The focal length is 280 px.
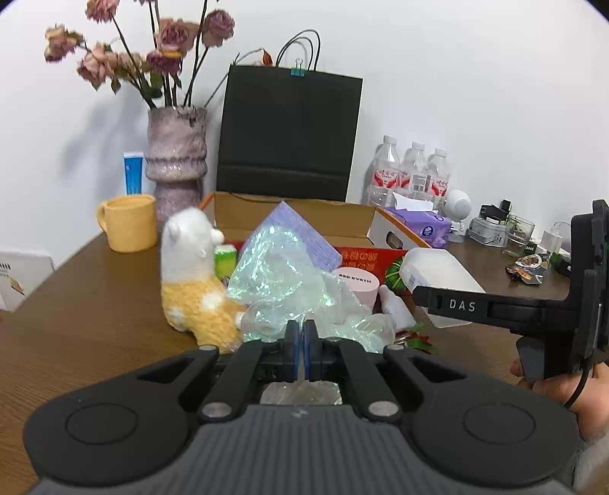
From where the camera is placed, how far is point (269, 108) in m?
0.473

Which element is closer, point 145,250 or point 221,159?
point 145,250

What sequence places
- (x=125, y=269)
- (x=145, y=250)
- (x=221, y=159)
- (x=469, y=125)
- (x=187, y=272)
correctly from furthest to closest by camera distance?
1. (x=469, y=125)
2. (x=221, y=159)
3. (x=145, y=250)
4. (x=125, y=269)
5. (x=187, y=272)

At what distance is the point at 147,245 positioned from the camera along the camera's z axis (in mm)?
430

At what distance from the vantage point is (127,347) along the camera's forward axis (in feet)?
0.757

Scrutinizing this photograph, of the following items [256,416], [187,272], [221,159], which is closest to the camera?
[256,416]

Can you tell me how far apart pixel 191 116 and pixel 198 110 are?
19 mm

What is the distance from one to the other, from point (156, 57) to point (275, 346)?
47.0cm

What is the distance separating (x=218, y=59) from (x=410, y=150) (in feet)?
1.658

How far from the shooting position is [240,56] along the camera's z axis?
51.2 cm

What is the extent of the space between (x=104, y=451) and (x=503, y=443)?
81mm

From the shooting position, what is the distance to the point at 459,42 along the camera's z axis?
1.694 ft

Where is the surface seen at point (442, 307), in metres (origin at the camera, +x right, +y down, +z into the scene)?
(0.109, 0.039, 0.199)

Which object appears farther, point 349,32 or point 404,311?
point 349,32

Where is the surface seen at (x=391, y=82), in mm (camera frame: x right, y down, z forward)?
(217, -420, 569)

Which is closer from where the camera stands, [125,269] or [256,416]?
[256,416]

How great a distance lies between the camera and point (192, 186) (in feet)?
1.792

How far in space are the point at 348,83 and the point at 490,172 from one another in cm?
52.9

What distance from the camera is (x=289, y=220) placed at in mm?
318

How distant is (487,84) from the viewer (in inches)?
22.41

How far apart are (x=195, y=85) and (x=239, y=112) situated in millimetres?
186

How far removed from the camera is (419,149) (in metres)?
0.611

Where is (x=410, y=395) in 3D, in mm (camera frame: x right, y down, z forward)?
(30, 38, 68)
